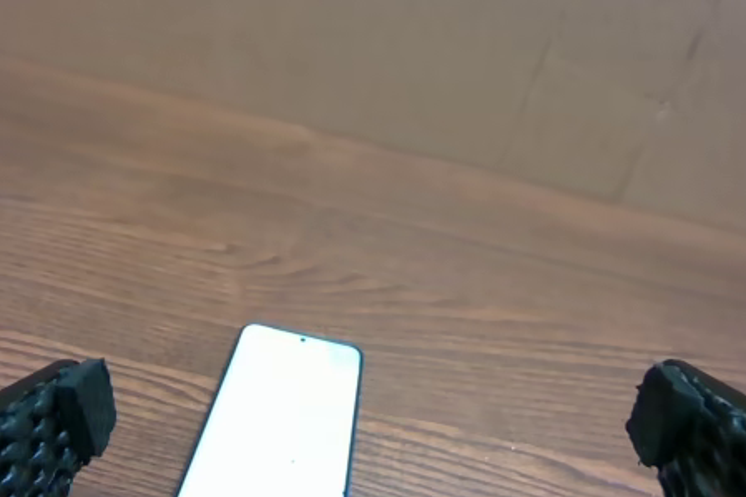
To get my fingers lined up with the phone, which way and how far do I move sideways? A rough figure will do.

left by 4 cm

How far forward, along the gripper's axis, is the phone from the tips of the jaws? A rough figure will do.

11 cm

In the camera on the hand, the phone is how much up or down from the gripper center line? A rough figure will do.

down by 15 cm

